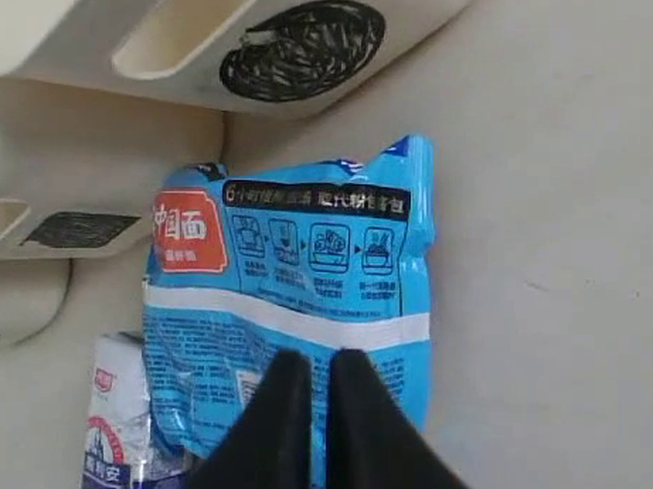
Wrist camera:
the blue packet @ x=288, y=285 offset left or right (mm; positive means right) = -10
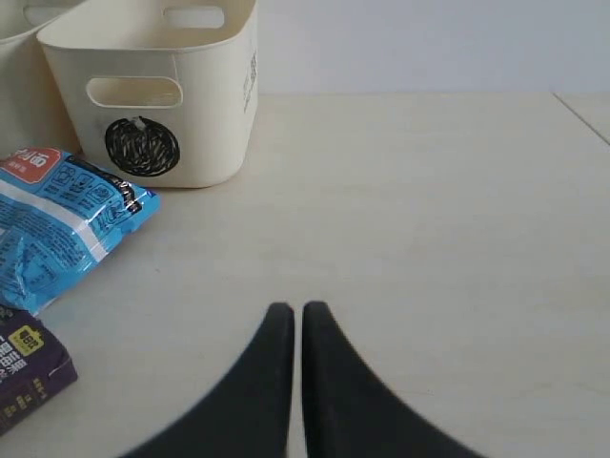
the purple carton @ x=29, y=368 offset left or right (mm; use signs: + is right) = -158
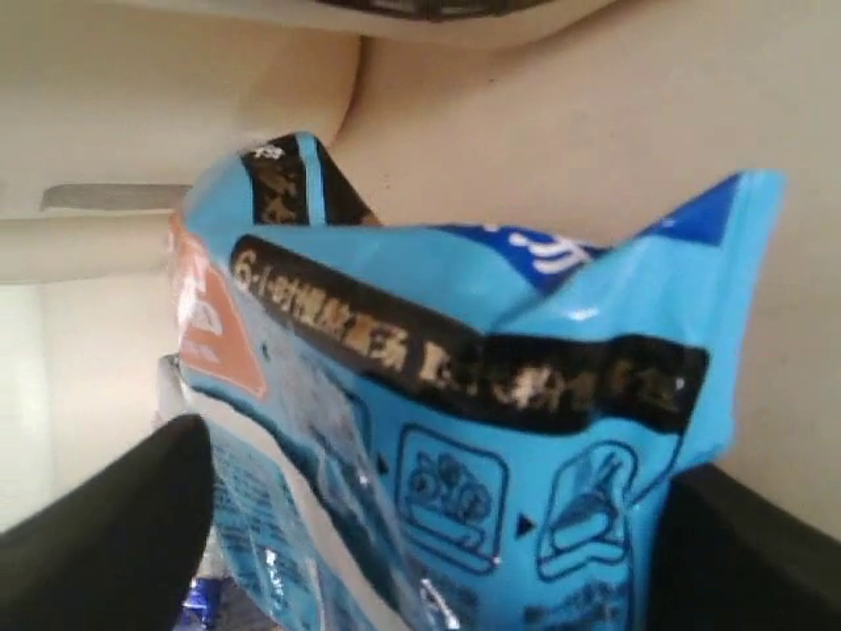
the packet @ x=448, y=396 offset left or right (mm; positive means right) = 4
